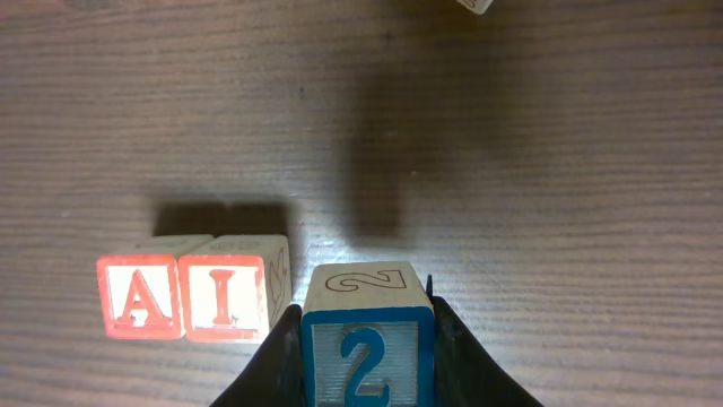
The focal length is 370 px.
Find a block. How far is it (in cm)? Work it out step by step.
Location: (367, 317)
Endpoints: (302, 334), (433, 334)
Apparent size = 433 - 302 = 131 px
Actual size ≈ 2.8 cm
Depth = focal length * actual size / apparent size = 370 * 2.8 / 131 = 7.9 cm
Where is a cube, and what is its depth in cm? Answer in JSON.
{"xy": [234, 275], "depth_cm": 12.2}
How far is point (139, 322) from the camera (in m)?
0.13
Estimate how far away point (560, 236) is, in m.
0.14
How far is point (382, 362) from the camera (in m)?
0.08
